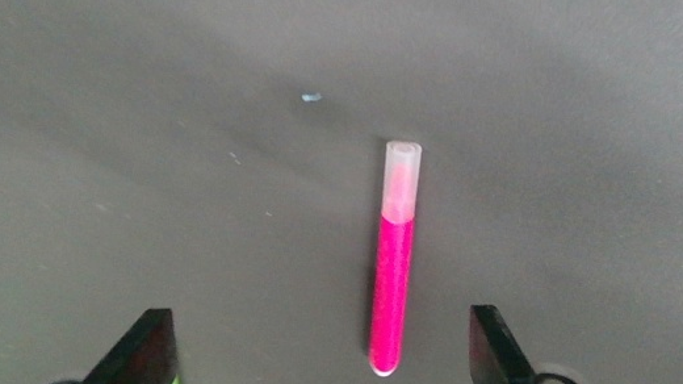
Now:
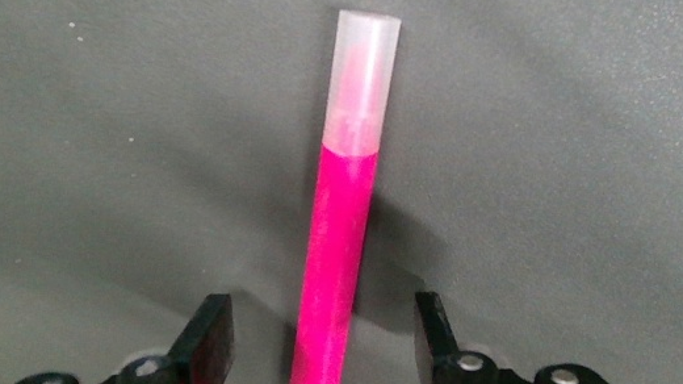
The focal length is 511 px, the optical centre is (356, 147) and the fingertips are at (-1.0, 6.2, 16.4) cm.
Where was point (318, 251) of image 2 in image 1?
[385, 274]
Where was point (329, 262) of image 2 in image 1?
[390, 279]
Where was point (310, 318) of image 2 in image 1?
[379, 314]
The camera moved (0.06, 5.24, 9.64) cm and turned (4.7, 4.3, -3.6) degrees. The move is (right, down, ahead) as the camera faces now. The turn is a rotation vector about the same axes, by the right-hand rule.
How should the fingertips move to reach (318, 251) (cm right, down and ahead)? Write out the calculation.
In image 1: (385, 274)
Lens distortion: small
Corrected for the turn = (385, 274) rotated by (-4.7, -4.3, 3.6) degrees = (337, 320)
Parallax in y = 320 − 251 = 69 px
Pixels from centre = 320 − 147 = 173 px
Depth = (focal length × move down − pixels from centre × move ahead) / parallax = (511 × 5.24 − 173 × 9.64) / 69 = (2677.64 − 1667.72) / 69 = 1009.92 / 69 = 14.6 cm
Right of the camera = (x − centre x) × depth / focal length = (318 − 356) × 14.6 / 511 = -1.1 cm
Down from the camera = (y − centre y) × depth / focal length = (251 − 147) × 14.6 / 511 = 3.0 cm
Offset = (right, down, depth) − fingertips = (-1.1, 3.0, 14.6) − (-1.0, 6.2, 16.4) = (-0.1, -3.2, -1.8) cm
Would closing now pinch that exact spot? no
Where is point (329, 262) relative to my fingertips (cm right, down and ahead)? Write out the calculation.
In image 1: (390, 279)
Lens distortion: small
Corrected for the turn = (390, 279) rotated by (-4.7, -4.3, 3.6) degrees = (342, 325)
Parallax in y = 325 − 262 = 63 px
Pixels from centre = 325 − 147 = 178 px
Depth = (focal length × move down − pixels from centre × move ahead) / parallax = (511 × 5.24 − 178 × 9.64) / 63 = (2677.64 − 1715.92) / 63 = 961.72 / 63 = 15.3 cm
Right of the camera = (x − centre x) × depth / focal length = (329 − 356) × 15.3 / 511 = -0.8 cm
Down from the camera = (y − centre y) × depth / focal length = (262 − 147) × 15.3 / 511 = 3.4 cm
Offset = (right, down, depth) − fingertips = (-0.8, 3.4, 15.3) − (-1.0, 6.2, 16.4) = (0.2, -2.8, -1.1) cm
Would closing now pinch that exact spot? no
